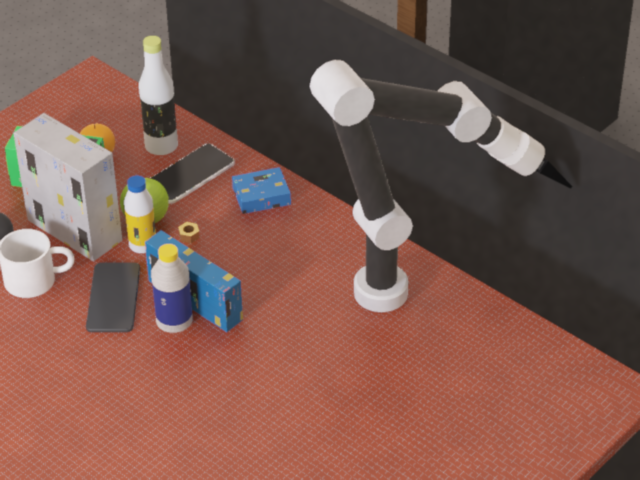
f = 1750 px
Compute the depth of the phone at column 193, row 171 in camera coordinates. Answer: ~3.11 m.
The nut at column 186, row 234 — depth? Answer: ~2.98 m.
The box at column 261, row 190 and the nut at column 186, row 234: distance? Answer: ~0.16 m.
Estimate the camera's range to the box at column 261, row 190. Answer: ~3.04 m.
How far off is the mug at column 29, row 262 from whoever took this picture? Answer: ~2.85 m.
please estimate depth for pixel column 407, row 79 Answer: ~3.11 m.
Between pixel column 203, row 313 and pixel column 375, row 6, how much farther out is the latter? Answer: ~2.24 m.
